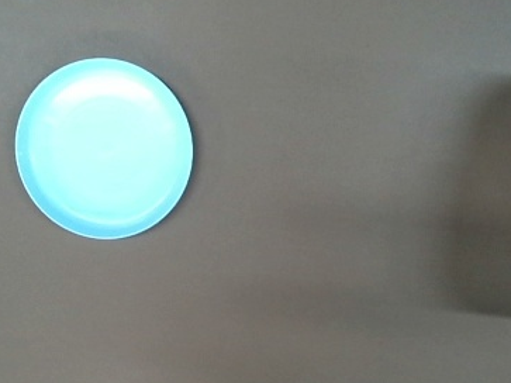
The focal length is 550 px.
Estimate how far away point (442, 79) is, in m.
0.559
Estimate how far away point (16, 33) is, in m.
0.561
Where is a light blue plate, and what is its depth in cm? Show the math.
Pixel: (103, 128)
Endpoints: (104, 59), (104, 238)
Apparent span = 238 - 59 = 179 px
Actual span ≈ 18.6 cm
Distance = focal length * actual span / apparent span = 550 * 18.6 / 179 = 57.2 cm
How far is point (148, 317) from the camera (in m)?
0.623
